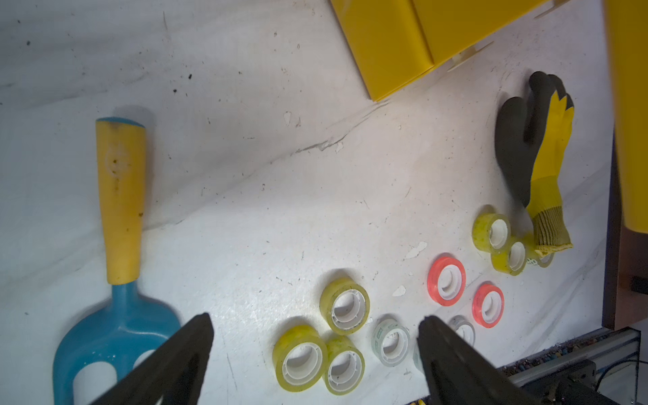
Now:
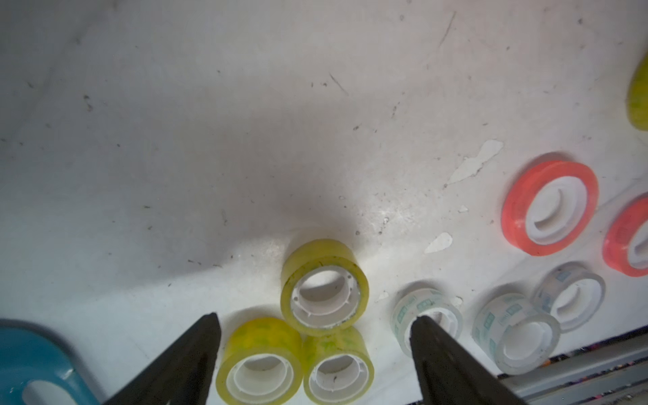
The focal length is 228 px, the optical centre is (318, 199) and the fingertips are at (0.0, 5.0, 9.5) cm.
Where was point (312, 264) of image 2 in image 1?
[347, 286]
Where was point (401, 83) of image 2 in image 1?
[389, 209]
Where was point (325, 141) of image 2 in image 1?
[357, 227]
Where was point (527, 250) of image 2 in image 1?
[439, 302]
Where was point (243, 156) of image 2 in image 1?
[320, 226]
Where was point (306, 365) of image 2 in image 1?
[327, 360]
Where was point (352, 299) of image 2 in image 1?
[359, 314]
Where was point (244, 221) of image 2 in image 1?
[311, 260]
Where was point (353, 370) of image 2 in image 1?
[350, 370]
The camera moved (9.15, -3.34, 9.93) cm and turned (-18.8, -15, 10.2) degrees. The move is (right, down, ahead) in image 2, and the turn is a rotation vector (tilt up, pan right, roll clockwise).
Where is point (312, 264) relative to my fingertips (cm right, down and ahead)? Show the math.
Same point in image 1: (347, 286)
Lens distortion: small
With the camera's turn undone = (347, 286) rotated by (18.8, 15, -10.2) degrees = (416, 199)
Parallax in x = 416 - 312 = 104 px
Pixels from centre = 416 - 318 = 98 px
Depth = (focal length * move right - pixels from centre * move ahead) / parallax = (228 * 9.15 - 98 * 9.93) / 104 = (2086.2 - 973.14) / 104 = 1113.06 / 104 = 10.7 cm
Right of the camera: about -0.3 cm
Down from the camera: about 2.9 cm
Offset = (right, down, depth) - fingertips = (-0.3, 2.9, 10.7) - (0.0, 5.0, 9.5) = (-0.3, -2.1, 1.2) cm
Would the fingertips close on that exact spot? no
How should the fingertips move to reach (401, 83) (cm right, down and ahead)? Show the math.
Same point in image 1: (389, 209)
Lens distortion: small
With the camera's turn undone = (389, 209) rotated by (18.8, 15, -10.2) degrees = (462, 107)
Parallax in x = 462 - 401 = 61 px
Pixels from centre = 462 - 318 = 144 px
Depth = (focal length * move right - pixels from centre * move ahead) / parallax = (228 * 9.15 - 144 * 9.93) / 61 = (2086.2 - 1429.92) / 61 = 656.28 / 61 = 10.8 cm
Right of the camera: about 3.9 cm
Down from the camera: about -5.2 cm
Offset = (right, down, depth) - fingertips = (3.9, -5.2, 10.8) - (0.0, 5.0, 9.5) = (3.9, -10.2, 1.3) cm
Would the fingertips close on that exact spot? no
